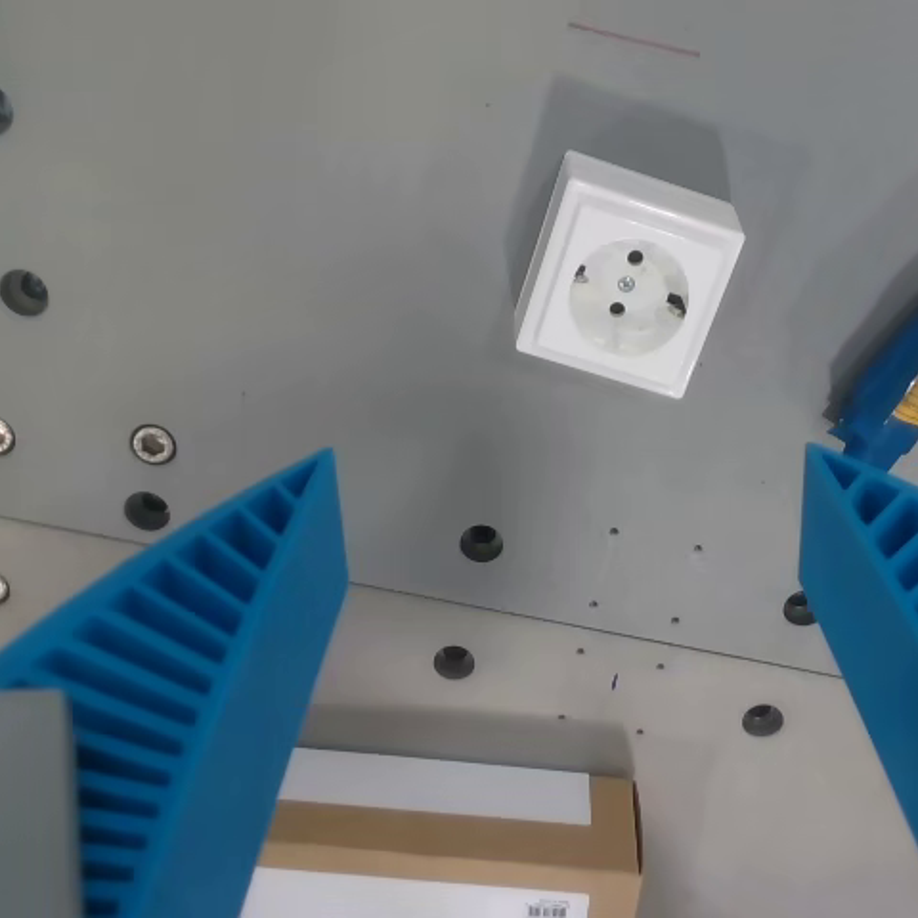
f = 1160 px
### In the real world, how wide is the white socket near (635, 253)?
Probably around 6cm.

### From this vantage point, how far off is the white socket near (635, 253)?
Roughly 39cm from the viewpoint.

